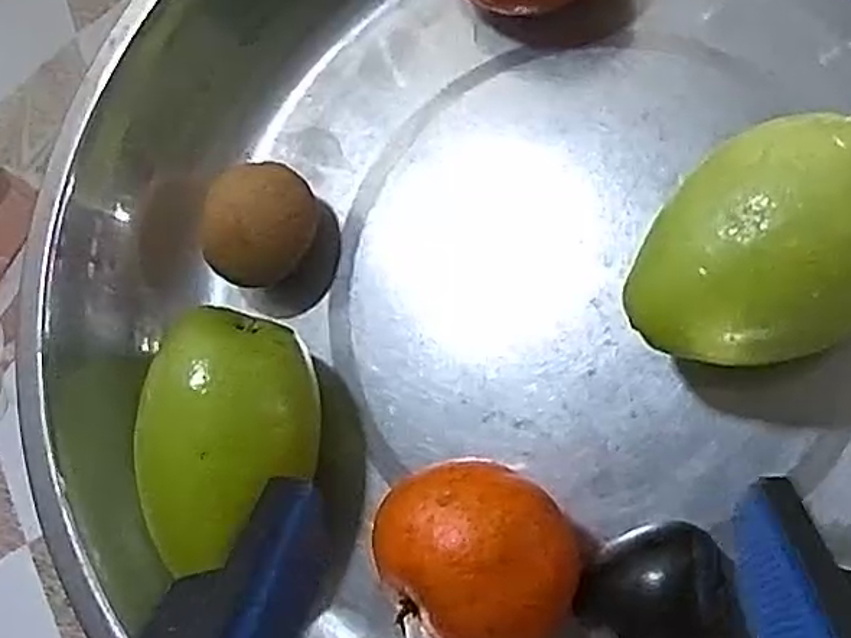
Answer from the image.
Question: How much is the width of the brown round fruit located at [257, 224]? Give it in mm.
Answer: approximately 25 millimetres

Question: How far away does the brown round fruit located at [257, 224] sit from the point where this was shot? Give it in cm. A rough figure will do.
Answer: approximately 17 centimetres

